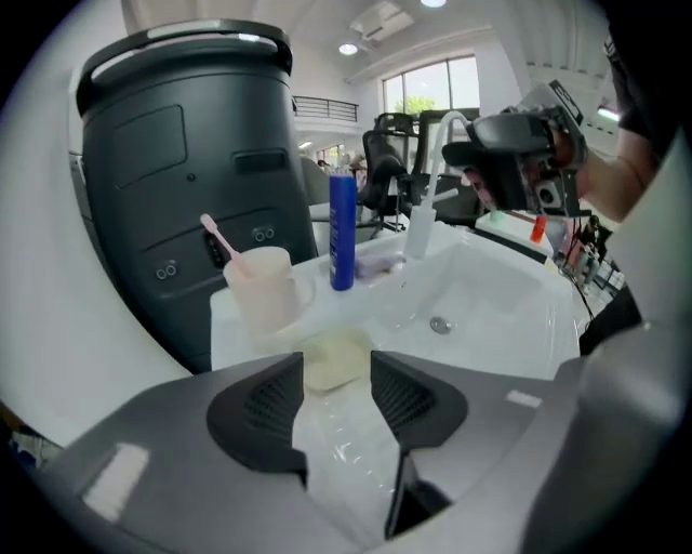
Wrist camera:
| pale yellow block position in the image | x=335, y=359 |
| the surface at x=377, y=268 depth estimate | 12.4 inches. |
| closest between the surface at x=383, y=392 and the pink toothbrush near x=221, y=237 | The surface at x=383, y=392. |
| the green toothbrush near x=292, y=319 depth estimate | No green toothbrush in this image. |
